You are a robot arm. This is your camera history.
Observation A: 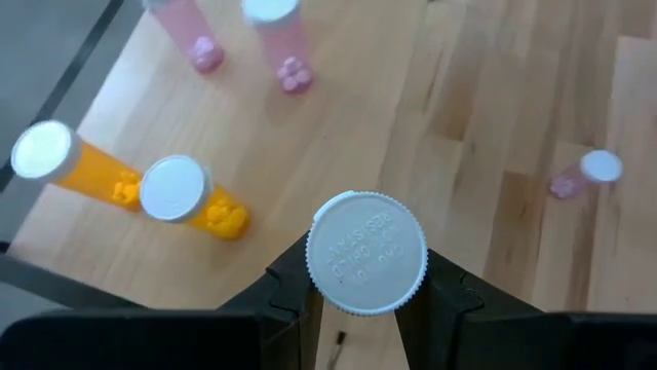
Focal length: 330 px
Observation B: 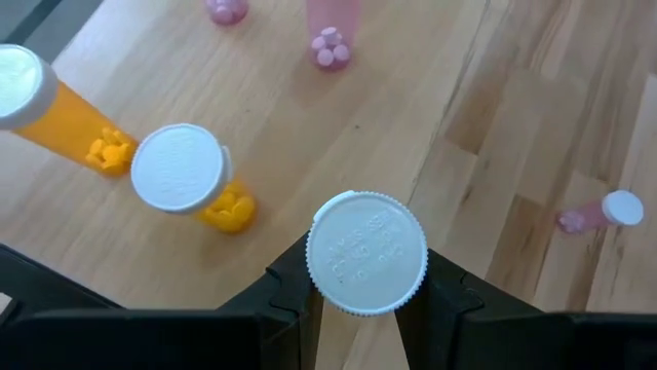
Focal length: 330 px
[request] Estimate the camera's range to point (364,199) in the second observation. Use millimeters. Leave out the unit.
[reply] 74
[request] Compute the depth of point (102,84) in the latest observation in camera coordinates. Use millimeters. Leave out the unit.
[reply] 171
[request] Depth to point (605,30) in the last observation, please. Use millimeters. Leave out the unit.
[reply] 372
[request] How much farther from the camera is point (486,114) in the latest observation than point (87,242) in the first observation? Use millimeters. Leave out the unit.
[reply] 150
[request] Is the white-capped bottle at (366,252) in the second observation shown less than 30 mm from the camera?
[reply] no
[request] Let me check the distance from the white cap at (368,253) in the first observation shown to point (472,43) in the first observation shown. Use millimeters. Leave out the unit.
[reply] 393
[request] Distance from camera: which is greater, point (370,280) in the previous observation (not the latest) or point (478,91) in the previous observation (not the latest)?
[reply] point (478,91) in the previous observation (not the latest)
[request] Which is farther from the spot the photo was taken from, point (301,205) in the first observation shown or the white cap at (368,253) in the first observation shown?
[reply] point (301,205) in the first observation shown
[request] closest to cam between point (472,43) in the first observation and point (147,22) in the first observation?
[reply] point (147,22) in the first observation
